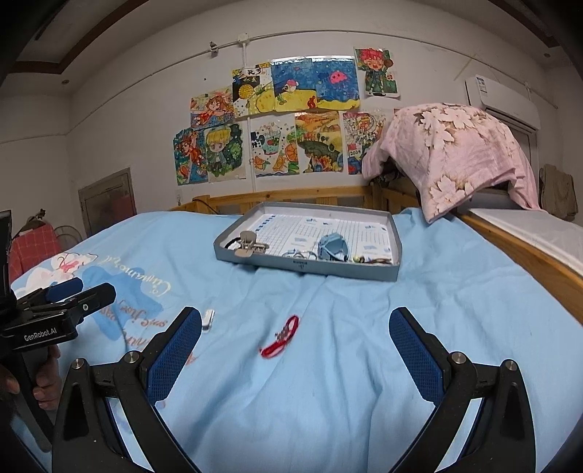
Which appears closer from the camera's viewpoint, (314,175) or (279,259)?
(279,259)

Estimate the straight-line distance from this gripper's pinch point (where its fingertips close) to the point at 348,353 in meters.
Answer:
0.116

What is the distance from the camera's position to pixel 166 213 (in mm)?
533

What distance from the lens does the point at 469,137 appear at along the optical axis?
408 mm

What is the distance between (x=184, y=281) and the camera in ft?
1.230

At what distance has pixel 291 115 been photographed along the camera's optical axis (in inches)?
44.83

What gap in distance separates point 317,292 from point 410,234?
0.845ft

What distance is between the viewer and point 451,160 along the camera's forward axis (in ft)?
1.381

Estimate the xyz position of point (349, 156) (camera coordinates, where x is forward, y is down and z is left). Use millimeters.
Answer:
(1189, -511, -324)

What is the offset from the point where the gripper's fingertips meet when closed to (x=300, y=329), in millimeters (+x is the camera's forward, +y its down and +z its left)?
(118, 60, -7)

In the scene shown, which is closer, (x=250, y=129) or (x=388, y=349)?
(x=388, y=349)

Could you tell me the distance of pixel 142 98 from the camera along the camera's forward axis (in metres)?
1.128

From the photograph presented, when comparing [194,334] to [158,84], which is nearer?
[194,334]

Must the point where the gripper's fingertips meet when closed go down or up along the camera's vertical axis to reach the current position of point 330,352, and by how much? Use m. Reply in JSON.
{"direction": "down", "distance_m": 0.072}

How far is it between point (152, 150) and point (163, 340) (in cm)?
169.6

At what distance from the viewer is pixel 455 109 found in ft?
1.494

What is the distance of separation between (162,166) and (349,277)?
59.42 inches

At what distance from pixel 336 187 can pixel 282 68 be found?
82.1 centimetres

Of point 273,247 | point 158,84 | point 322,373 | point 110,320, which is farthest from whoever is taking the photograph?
point 158,84

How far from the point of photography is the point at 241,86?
1.090m

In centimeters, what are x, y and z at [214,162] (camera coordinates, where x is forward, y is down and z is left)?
(127.1, -52.2, 49.5)

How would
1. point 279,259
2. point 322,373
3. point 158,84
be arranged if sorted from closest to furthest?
point 322,373
point 279,259
point 158,84

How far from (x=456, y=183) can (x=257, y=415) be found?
573 mm

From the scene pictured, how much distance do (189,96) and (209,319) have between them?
58.64 inches

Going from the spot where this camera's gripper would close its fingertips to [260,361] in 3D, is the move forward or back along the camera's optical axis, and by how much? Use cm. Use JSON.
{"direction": "forward", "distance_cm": 8.2}

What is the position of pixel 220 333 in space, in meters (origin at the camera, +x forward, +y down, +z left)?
(0.258, 0.111, 0.092)

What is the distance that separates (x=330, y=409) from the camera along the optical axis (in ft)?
0.489
